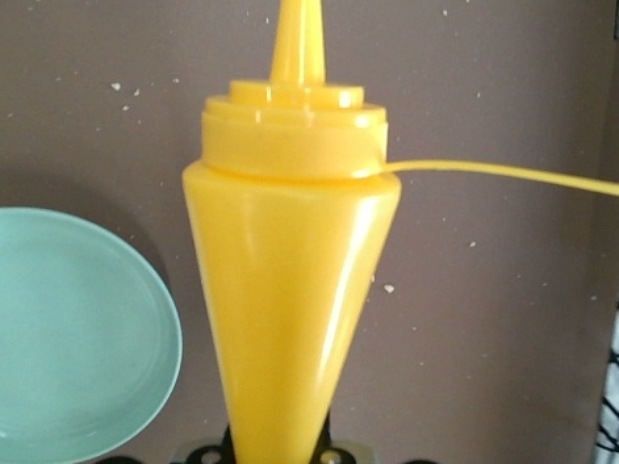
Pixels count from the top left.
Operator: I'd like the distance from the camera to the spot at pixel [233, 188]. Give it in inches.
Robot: It's about 3.1 in away.
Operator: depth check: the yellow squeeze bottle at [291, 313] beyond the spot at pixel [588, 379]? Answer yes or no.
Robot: no
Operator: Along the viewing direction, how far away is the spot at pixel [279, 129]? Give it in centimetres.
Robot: Around 8.1 cm.
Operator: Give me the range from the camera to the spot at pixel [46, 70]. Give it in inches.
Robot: Roughly 12.6 in from the viewpoint.
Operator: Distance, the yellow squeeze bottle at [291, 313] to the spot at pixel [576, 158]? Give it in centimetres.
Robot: Just about 39.9 cm.
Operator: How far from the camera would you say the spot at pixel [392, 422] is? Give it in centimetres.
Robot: About 45.7 cm from the camera.
